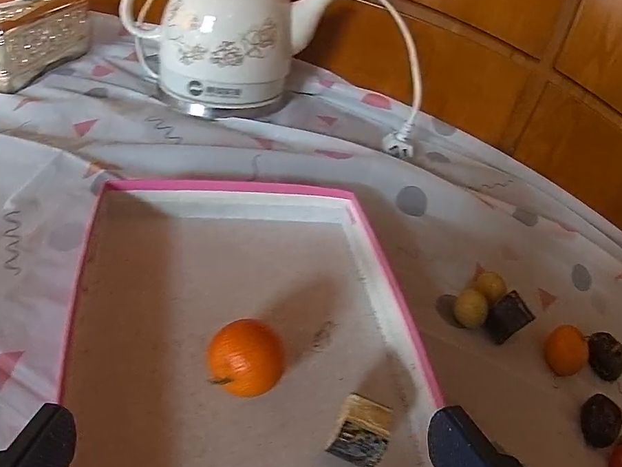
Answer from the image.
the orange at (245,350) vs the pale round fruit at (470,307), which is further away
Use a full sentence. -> In terms of distance to the camera, between the orange at (245,350) and the pale round fruit at (470,307) the larger belongs to the pale round fruit.
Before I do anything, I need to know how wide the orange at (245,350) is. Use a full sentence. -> The physical width of the orange at (245,350) comes out to 3.8 cm.
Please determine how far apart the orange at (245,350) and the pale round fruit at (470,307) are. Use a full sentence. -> The distance separating the orange at (245,350) and the pale round fruit at (470,307) is roughly 17.4 cm.
